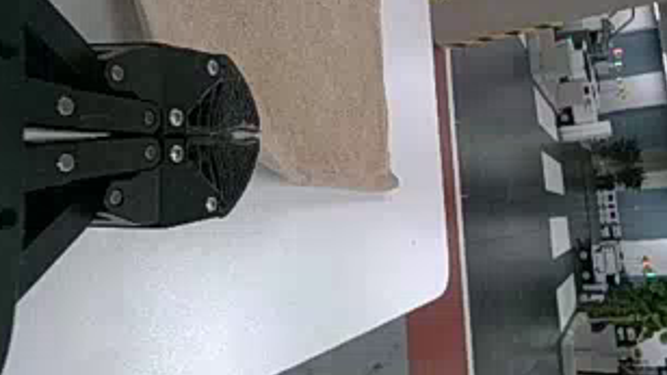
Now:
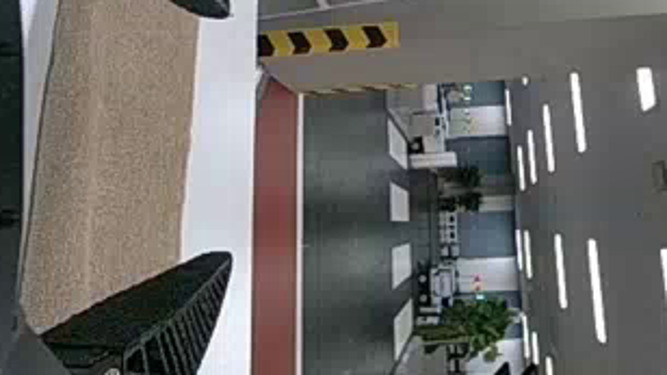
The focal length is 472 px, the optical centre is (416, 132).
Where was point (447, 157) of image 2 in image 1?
[600, 126]
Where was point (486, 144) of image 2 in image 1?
[643, 115]
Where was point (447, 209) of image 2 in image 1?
[604, 187]
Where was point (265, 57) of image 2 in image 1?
hidden
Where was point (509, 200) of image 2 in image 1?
out of view
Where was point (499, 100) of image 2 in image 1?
[655, 66]
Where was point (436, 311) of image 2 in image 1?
[601, 288]
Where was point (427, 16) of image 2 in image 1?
out of view
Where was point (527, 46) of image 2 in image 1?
out of view
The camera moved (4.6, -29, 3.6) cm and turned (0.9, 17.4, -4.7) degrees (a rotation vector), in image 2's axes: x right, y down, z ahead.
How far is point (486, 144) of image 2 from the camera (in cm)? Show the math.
Same point in image 1: (643, 115)
Lens distortion: small
Corrected for the turn = (643, 115) rotated by (-0.9, -17.4, 4.7) degrees = (485, 135)
Disparity in y = 135 − 144 = -9 px, too small to triangulate
Estimated depth ≈ 1339.0 cm
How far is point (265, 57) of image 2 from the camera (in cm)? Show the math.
Same point in image 1: hidden, so can't triangulate
Estimated depth ≈ 240.7 cm
